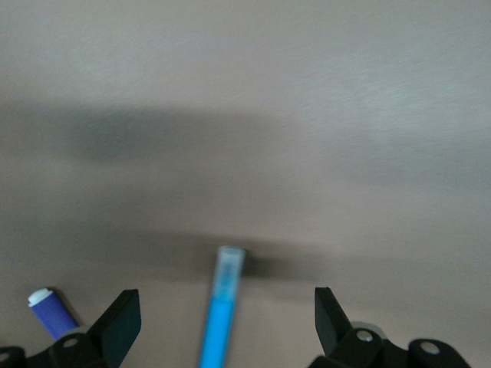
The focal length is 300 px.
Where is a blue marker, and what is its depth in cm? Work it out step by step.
Position in the image: (231, 257)
Endpoints: (210, 306), (233, 310)
Size in the image = √((233 − 210)² + (310 − 306)²) = 23 px
Real size ≈ 1.6 cm
Depth = focal length × real size / size in the image = 300 × 1.6 / 23 = 20.9 cm
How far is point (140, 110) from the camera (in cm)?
18.3
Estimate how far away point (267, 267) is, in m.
0.201
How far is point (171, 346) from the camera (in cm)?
22.0
